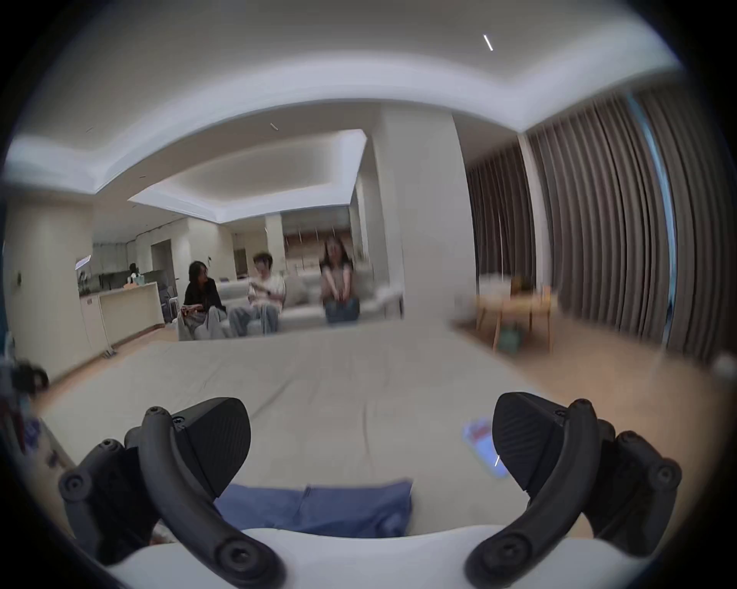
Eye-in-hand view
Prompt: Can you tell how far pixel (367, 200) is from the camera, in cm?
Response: About 379.7 centimetres.

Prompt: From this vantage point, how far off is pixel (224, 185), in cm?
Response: About 341.8 centimetres.

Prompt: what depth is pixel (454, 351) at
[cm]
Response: About 76.8 centimetres.

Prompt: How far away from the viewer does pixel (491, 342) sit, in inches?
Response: About 70.9 inches.

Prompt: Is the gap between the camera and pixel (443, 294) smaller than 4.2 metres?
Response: Yes.

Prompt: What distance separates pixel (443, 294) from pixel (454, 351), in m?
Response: About 1.418 metres.

